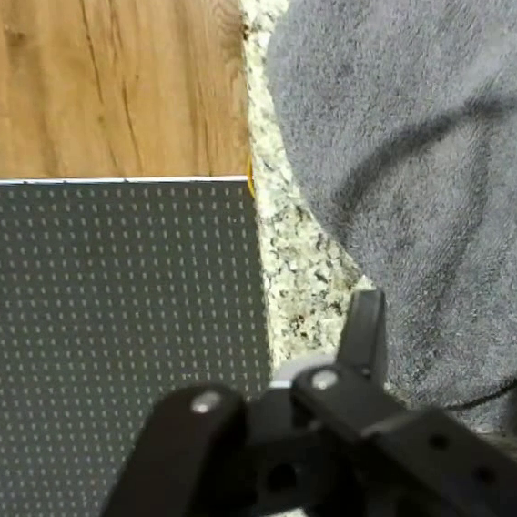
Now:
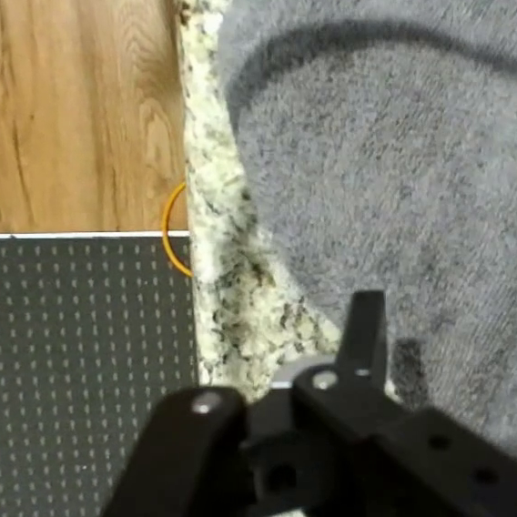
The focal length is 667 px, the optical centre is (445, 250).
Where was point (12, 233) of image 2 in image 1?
[125, 177]
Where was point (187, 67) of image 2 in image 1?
[248, 69]
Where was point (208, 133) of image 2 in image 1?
[264, 115]
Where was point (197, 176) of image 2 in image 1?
[257, 144]
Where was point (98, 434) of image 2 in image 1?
[199, 349]
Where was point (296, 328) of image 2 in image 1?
[327, 250]
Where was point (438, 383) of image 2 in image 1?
[403, 283]
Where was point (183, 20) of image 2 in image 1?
[244, 37]
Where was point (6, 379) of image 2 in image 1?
[125, 300]
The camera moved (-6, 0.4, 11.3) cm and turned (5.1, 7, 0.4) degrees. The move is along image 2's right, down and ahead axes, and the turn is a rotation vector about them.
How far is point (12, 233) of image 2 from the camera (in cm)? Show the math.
Match in image 1: (125, 177)
Lens distortion: small
With the camera's turn undone = (125, 177) rotated by (-5.1, -7, -0.4) degrees = (20, 236)
Disparity in x = 20 - 12 = 8 px, too small to triangulate
Estimated depth: about 108.3 cm
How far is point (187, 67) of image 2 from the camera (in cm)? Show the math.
Match in image 1: (248, 69)
Lens distortion: small
With the camera's turn undone = (248, 69) rotated by (-5.1, -7, -0.4) degrees = (160, 127)
Disparity in y = 127 - 67 = 60 px
Pixels from centre = 127 - 250 = -123 px
Depth = (focal length * move down - pixels from centre * move ahead) / disparity = (667 * 0.4 - (-123) * 11.3) / 60 = (266.8 - (-1389.9)) / 60 = 1656.7 / 60 = 27.6 cm
